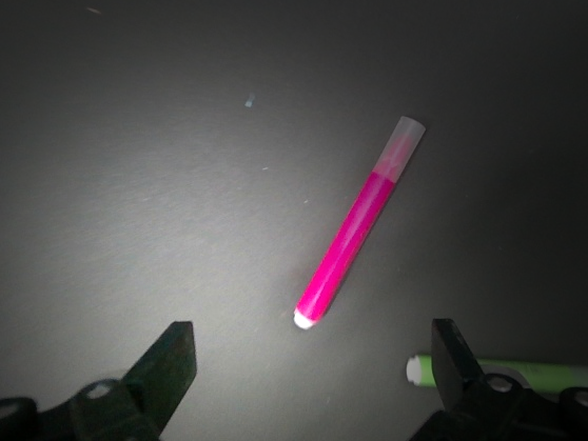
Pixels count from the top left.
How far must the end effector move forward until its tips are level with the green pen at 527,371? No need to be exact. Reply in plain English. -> 0.08 metres from the fingertips.
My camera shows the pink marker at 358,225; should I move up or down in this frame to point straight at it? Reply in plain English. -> Move up in the image.
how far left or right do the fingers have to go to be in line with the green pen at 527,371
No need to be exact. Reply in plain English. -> 0.12 metres to the right, approximately.
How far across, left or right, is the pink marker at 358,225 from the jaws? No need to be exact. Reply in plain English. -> Probably 0.02 metres to the right.
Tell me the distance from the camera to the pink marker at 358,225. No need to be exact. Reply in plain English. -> Somewhere near 0.23 metres.
